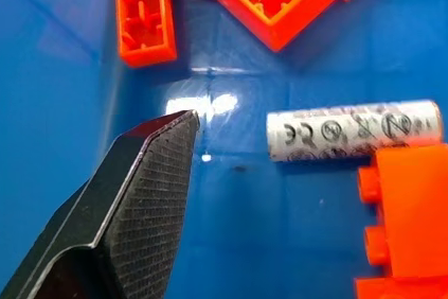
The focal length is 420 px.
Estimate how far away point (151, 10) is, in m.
0.14
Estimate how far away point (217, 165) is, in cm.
13.1
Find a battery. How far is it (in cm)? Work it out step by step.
Position in the image: (338, 132)
Edge pixels: (267, 137), (442, 124)
Apparent size = sqrt((442 - 267)**2 + (137 - 124)**2) = 175 px
Actual size ~ 4.9 cm
Distance from the camera = focal length * actual size / apparent size = 420 * 4.9 / 175 = 11.8 cm
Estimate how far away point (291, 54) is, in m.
0.14
